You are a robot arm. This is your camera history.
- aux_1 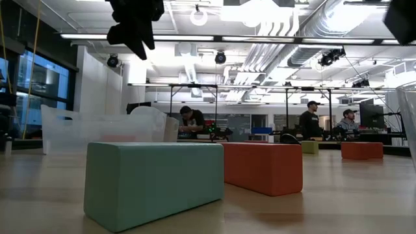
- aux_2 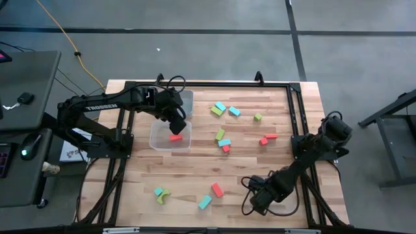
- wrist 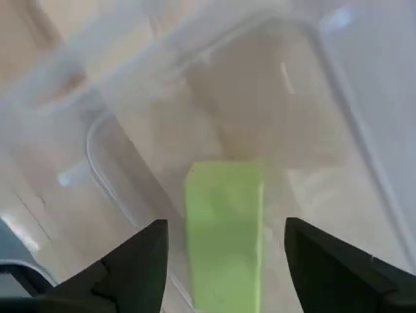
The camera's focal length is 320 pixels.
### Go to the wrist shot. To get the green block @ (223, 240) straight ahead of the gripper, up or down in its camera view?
down

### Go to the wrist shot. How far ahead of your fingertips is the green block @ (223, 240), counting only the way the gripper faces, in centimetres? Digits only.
1.4

